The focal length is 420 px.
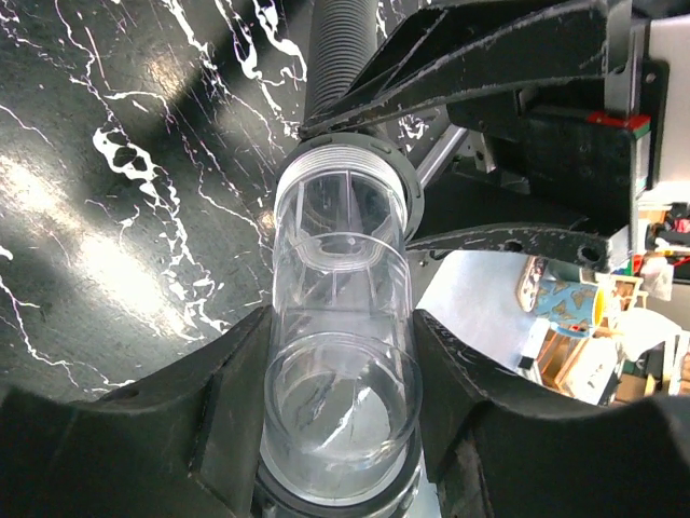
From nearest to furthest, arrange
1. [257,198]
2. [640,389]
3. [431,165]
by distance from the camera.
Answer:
[257,198] → [431,165] → [640,389]

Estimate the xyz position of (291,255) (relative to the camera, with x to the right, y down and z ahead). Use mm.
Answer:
(-18, -3, 141)

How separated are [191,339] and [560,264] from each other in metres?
0.793

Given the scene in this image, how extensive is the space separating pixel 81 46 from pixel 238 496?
27.4 centimetres

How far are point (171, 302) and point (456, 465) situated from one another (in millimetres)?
266

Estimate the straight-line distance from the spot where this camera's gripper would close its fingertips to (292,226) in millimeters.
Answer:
37

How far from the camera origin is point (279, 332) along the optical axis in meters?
0.122

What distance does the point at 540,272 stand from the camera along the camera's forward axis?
33.67 inches

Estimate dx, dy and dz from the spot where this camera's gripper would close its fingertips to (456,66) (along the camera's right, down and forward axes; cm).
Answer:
(4.1, -9.0, 0.0)

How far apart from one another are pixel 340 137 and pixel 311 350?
9.8cm

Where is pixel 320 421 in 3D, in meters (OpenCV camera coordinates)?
(-0.007, 0.041, 0.109)

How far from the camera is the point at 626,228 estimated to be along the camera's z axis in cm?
16.4

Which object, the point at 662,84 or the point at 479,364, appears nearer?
the point at 479,364

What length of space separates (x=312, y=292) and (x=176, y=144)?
226mm

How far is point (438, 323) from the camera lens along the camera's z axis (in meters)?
0.127

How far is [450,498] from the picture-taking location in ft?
0.315

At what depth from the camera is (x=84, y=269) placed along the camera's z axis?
10.40 inches

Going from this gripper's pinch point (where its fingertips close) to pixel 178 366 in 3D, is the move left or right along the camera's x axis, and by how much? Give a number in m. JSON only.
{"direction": "left", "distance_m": 0.035}

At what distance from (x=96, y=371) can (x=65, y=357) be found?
22 mm

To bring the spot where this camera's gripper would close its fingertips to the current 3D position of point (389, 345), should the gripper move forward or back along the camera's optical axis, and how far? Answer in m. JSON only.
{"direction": "back", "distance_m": 0.033}

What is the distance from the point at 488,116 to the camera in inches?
7.64

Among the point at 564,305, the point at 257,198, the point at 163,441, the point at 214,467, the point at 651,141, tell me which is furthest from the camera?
the point at 564,305

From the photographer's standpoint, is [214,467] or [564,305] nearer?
[214,467]

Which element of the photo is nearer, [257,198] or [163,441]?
[163,441]

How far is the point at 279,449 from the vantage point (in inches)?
4.40

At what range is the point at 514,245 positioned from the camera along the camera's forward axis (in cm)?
19.4

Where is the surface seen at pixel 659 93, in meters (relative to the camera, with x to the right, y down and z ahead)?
(0.104, -0.056, 0.138)
